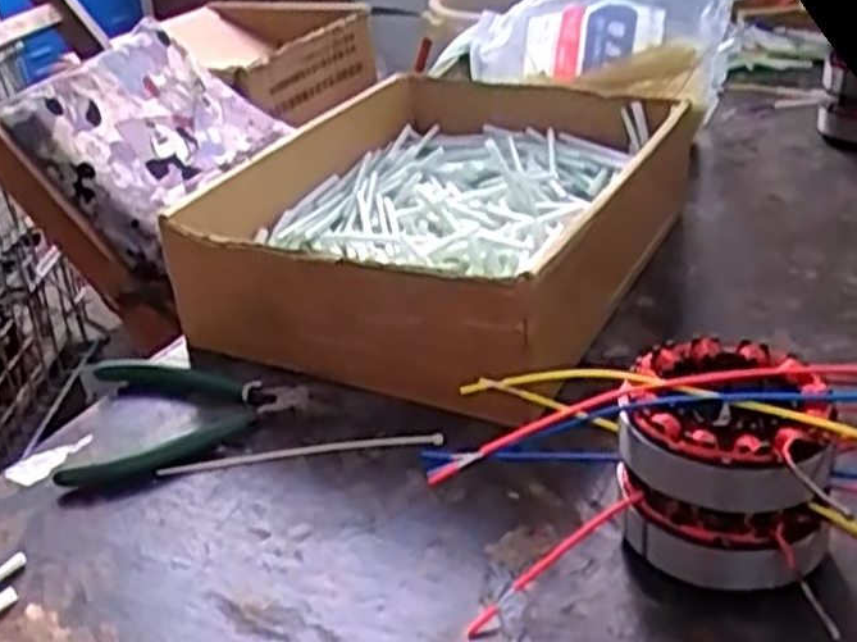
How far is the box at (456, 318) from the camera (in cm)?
69.4
